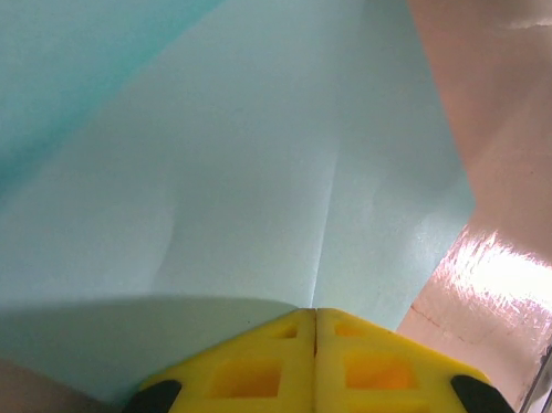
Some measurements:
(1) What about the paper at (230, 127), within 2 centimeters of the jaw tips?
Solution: No.
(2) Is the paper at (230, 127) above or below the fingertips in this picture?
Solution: Above.
